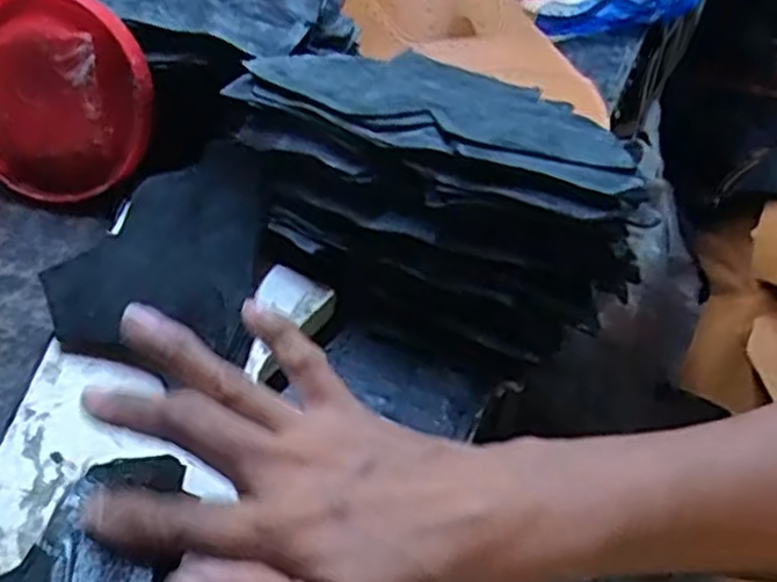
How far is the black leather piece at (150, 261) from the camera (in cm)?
40.9
